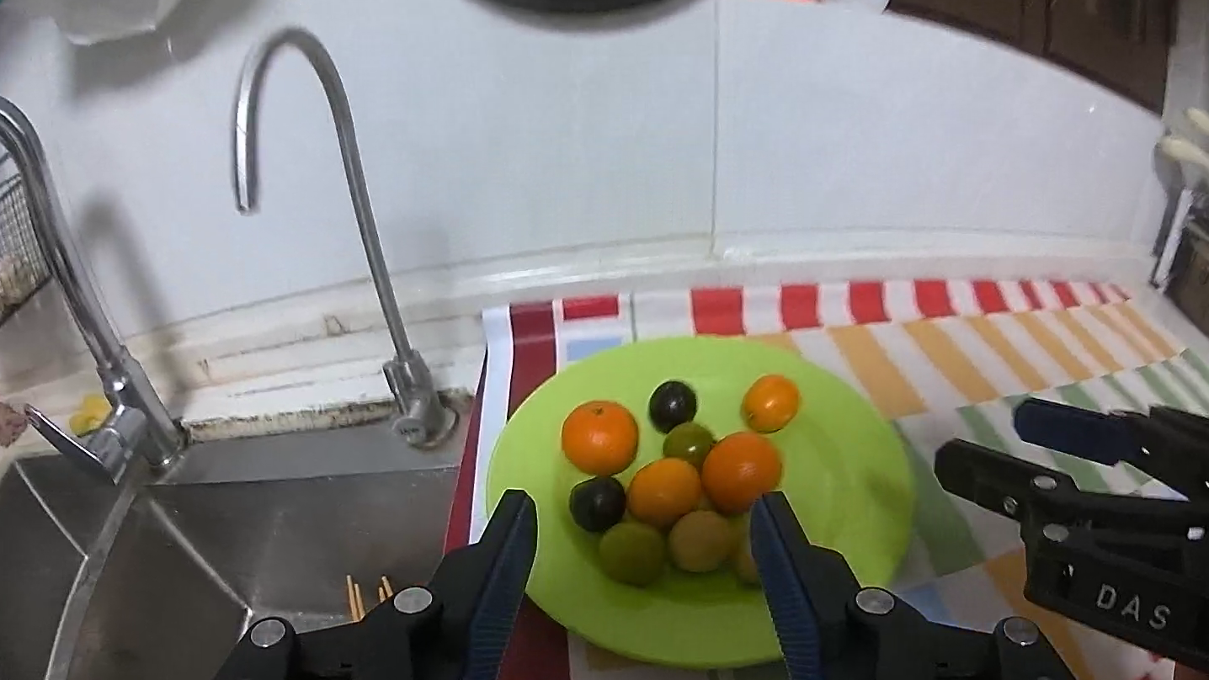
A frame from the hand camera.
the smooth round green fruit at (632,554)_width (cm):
3
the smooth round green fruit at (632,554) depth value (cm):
21
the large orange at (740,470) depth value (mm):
233
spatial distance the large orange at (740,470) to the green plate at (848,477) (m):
0.07
